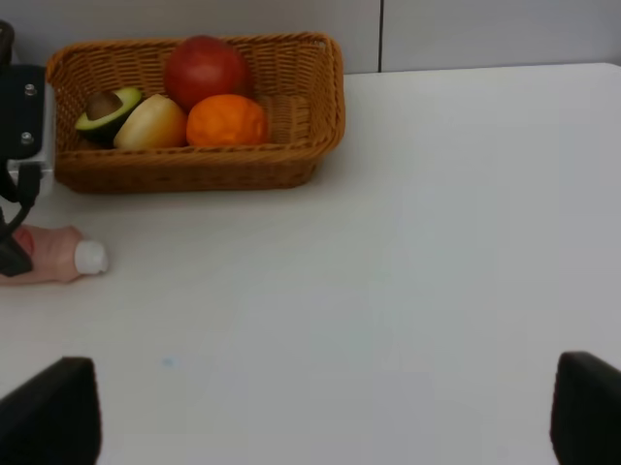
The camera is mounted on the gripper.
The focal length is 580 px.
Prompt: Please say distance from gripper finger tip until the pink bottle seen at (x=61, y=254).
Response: ~39.2 cm

